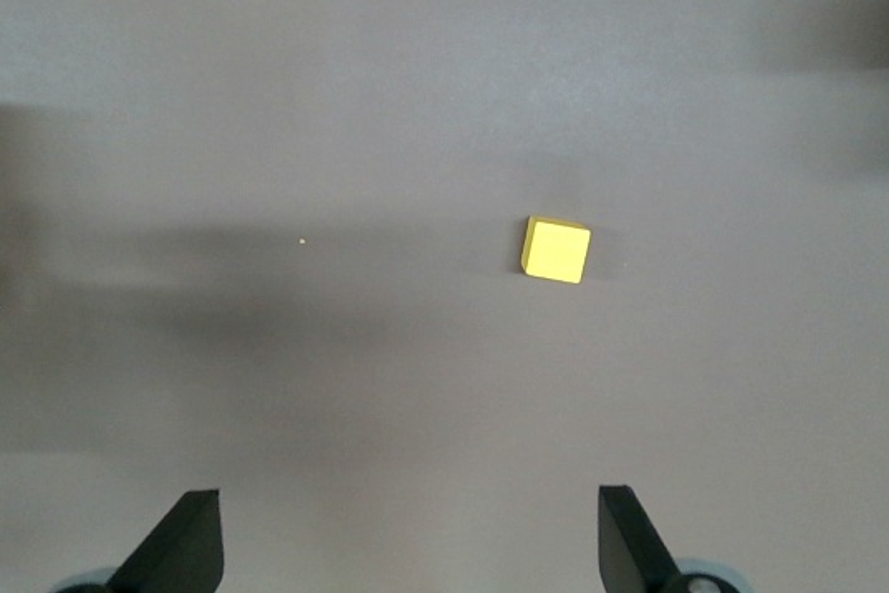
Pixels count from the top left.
How far should I advance the hand so its fingertips are level with the yellow cube, in millimetres? Format: JSON
=> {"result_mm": 408}
Camera view: the yellow cube left or right of the gripper? Format: JSON
=> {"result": "right"}
